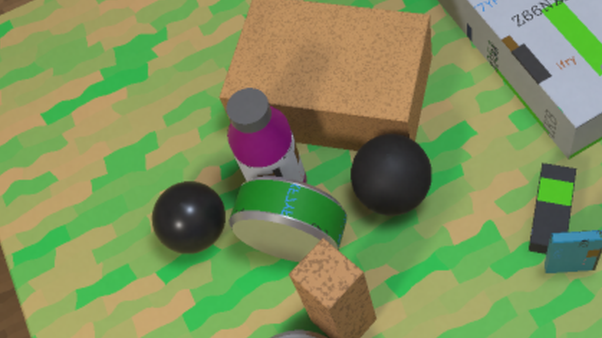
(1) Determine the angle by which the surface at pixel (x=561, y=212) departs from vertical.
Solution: Approximately 90°.
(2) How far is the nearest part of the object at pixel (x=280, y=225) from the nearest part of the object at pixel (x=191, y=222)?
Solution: Approximately 0.5 inches.
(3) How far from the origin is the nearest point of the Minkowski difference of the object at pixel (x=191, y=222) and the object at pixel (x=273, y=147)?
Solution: Approximately 1.0 inches.
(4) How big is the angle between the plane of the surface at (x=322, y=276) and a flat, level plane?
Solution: Approximately 0°.
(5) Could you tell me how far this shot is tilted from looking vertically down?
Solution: Approximately 28°.
